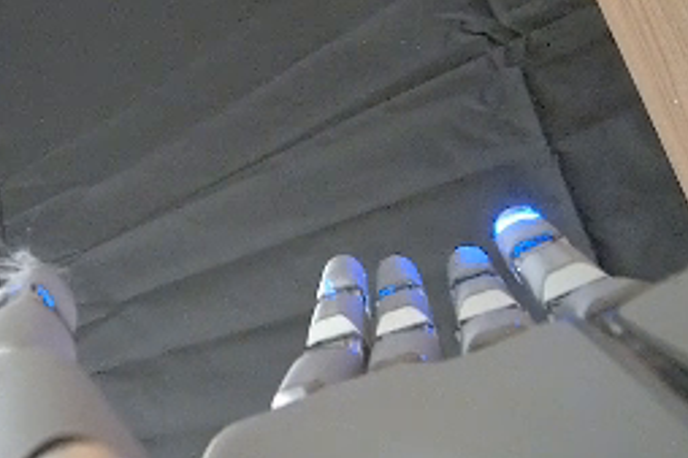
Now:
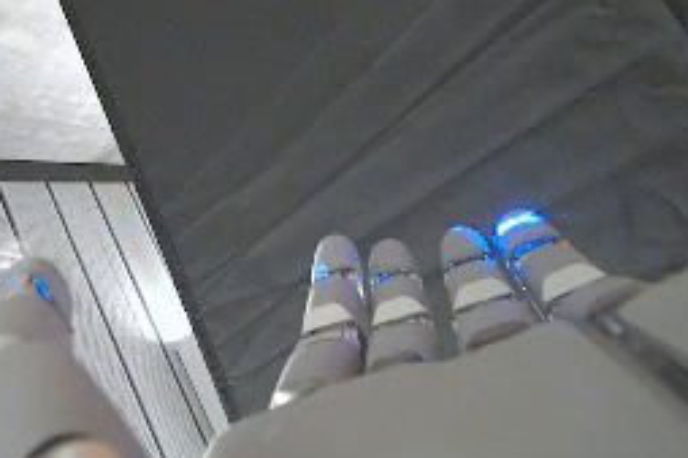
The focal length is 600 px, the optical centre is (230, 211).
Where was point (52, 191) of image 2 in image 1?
out of view
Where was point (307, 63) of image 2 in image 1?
[187, 71]
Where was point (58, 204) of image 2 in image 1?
out of view
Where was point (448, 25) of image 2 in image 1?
[334, 75]
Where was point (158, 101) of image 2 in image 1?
[23, 64]
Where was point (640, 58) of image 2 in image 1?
[504, 164]
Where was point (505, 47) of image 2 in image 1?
[383, 114]
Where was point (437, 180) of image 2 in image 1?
[289, 232]
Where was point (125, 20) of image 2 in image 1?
out of view
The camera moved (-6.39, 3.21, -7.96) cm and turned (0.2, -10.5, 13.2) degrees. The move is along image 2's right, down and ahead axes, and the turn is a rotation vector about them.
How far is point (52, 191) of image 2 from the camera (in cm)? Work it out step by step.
Same point in image 1: out of view, so can't triangulate
Estimated depth ≈ 203.8 cm
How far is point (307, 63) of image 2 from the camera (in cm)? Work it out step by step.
Same point in image 1: (187, 71)
Lens distortion: small, but non-square pixels can throw off triangulation
Estimated depth ≈ 91.0 cm
